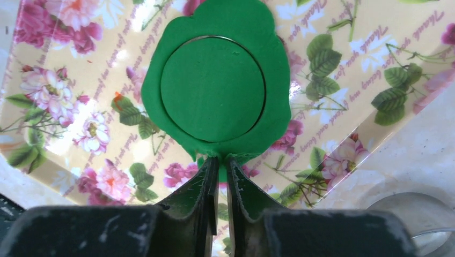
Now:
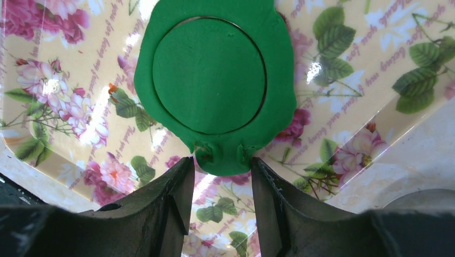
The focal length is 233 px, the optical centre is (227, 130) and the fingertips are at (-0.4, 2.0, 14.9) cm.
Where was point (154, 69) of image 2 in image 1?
[163, 80]
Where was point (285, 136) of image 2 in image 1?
[280, 144]
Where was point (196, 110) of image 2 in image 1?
[199, 119]
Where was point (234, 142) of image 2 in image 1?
[233, 149]
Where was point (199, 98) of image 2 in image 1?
[204, 108]
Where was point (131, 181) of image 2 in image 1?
[128, 189]
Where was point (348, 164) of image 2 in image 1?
[335, 170]
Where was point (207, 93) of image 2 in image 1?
[211, 104]
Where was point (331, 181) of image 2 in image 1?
[320, 186]
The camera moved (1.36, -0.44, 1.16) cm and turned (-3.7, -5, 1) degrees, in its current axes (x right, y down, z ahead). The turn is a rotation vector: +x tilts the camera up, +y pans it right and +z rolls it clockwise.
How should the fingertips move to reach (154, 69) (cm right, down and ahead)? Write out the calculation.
In image 1: (163, 80)
Lens distortion: small
Without the rotation = (163, 80) rotated by (3.7, 5, -1) degrees = (183, 66)
Parallax in x = 183 − 154 = 29 px
Pixels from centre = 183 − 227 = -44 px
Depth = (focal length × move right − pixels from centre × move ahead) / parallax = (233 × 1.36 − (-44) × 1.16) / 29 = (316.88 − (-51.04)) / 29 = 367.92 / 29 = 12.7 cm
Right of the camera = (x − centre x) × depth / focal length = (154 − 227) × 12.7 / 233 = -4.0 cm
Down from the camera = (y − centre y) × depth / focal length = (69 − 130) × 12.7 / 233 = -3.3 cm
Offset = (right, down, depth) − fingertips = (-4.0, -3.3, 12.7) − (-0.4, 2.0, 14.9) = (-3.6, -5.3, -2.2) cm
Would the fingertips close on that exact spot? no
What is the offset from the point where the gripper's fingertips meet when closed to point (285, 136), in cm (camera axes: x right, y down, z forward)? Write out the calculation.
In image 1: (280, 144)
Lens distortion: small
Without the rotation = (280, 144) rotated by (3.7, 5, -1) degrees = (302, 128)
Parallax in x = 302 − 285 = 17 px
Pixels from centre = 302 − 227 = 75 px
Depth = (focal length × move right − pixels from centre × move ahead) / parallax = (233 × 1.36 − 75 × 1.16) / 17 = (316.88 − 87) / 17 = 229.88 / 17 = 13.5 cm
Right of the camera = (x − centre x) × depth / focal length = (285 − 227) × 13.5 / 233 = 3.4 cm
Down from the camera = (y − centre y) × depth / focal length = (136 − 130) × 13.5 / 233 = 0.3 cm
Offset = (right, down, depth) − fingertips = (3.4, 0.3, 13.5) − (-0.4, 2.0, 14.9) = (3.8, -1.7, -1.4) cm
Would the fingertips close on that exact spot? no
